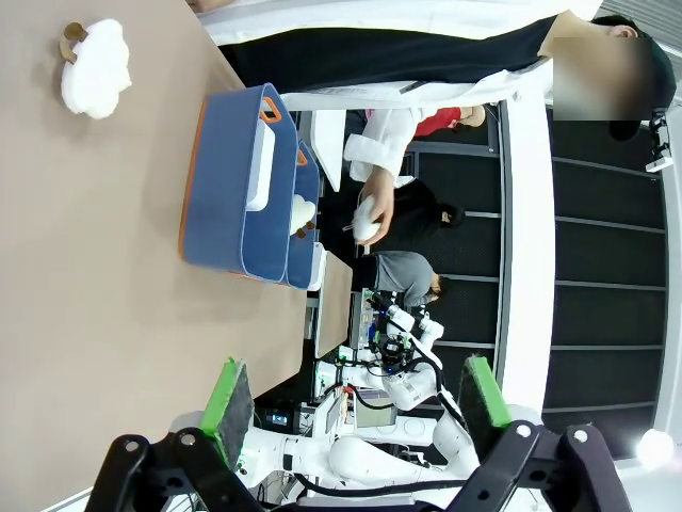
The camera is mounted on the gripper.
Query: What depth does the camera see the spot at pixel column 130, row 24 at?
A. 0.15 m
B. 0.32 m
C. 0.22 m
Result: B
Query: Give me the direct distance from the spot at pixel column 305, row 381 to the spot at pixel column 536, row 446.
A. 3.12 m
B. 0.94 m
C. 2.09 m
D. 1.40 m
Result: C
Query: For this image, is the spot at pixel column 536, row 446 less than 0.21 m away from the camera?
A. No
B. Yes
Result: B
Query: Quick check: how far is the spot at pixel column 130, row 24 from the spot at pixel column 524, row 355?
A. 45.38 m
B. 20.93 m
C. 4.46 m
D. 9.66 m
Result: C
